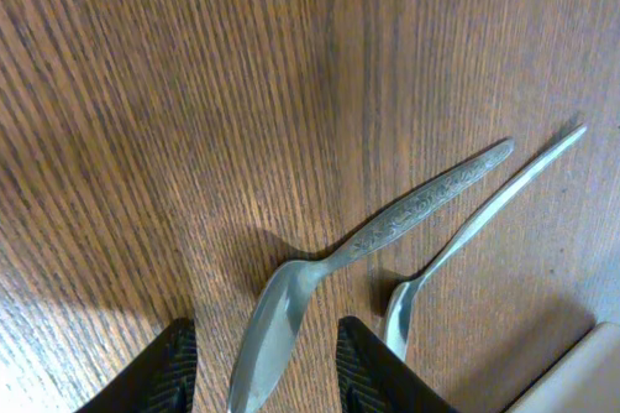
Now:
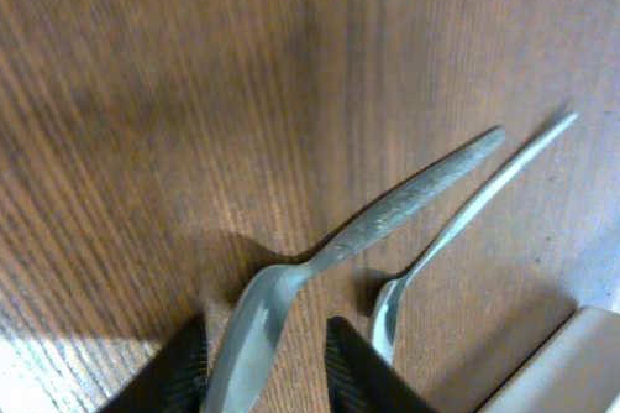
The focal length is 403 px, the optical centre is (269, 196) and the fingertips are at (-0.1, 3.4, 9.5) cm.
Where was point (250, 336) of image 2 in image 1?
[273, 325]
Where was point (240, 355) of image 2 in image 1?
[263, 342]
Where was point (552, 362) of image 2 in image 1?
[570, 378]
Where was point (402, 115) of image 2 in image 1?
[414, 125]
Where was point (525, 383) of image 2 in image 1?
[541, 397]
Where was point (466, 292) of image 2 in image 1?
[478, 299]
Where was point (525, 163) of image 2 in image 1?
[535, 174]
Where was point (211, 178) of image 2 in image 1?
[242, 177]
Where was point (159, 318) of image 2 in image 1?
[191, 303]
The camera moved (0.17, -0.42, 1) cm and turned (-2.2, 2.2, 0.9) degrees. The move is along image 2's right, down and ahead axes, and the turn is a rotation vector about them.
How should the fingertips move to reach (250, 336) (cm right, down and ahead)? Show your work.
In image 1: (273, 325)
Lens distortion: small
Without the rotation = (273, 325) rotated by (2.2, -2.2, -0.9) degrees = (259, 308)
Shift in y = 308 - 336 = -28 px
Pixels from centre = 308 - 196 = 112 px
Depth = (focal length * move down - pixels from centre * move ahead) / shift = (403 * (-0.42) - 112 * 1) / (-28) = (-169.26 - 112) / (-28) = -281.26 / (-28) = 10.0 cm
Right of the camera = (x - centre x) * depth / focal length = (250 - 269) * 10.0 / 403 = -0.5 cm
Down from the camera = (y - centre y) * depth / focal length = (336 - 196) * 10.0 / 403 = 3.5 cm
Offset = (right, down, depth) - fingertips = (-0.5, 3.5, 10.0) - (-0.1, 3.4, 9.5) = (-0.4, 0.1, 0.5) cm
Would closing now pinch that exact spot? yes
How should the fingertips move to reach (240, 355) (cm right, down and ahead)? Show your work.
In image 1: (263, 342)
Lens distortion: small
Without the rotation = (263, 342) rotated by (2.2, -2.2, -0.9) degrees = (250, 325)
Shift in y = 325 - 355 = -30 px
Pixels from centre = 325 - 196 = 129 px
Depth = (focal length * move down - pixels from centre * move ahead) / shift = (403 * (-0.42) - 129 * 1) / (-30) = (-169.26 - 129) / (-30) = -298.26 / (-30) = 9.9 cm
Right of the camera = (x - centre x) * depth / focal length = (240 - 269) * 9.9 / 403 = -0.7 cm
Down from the camera = (y - centre y) * depth / focal length = (355 - 196) * 9.9 / 403 = 3.9 cm
Offset = (right, down, depth) - fingertips = (-0.7, 3.9, 9.9) - (-0.1, 3.4, 9.5) = (-0.6, 0.5, 0.4) cm
Would closing now pinch that exact spot? yes
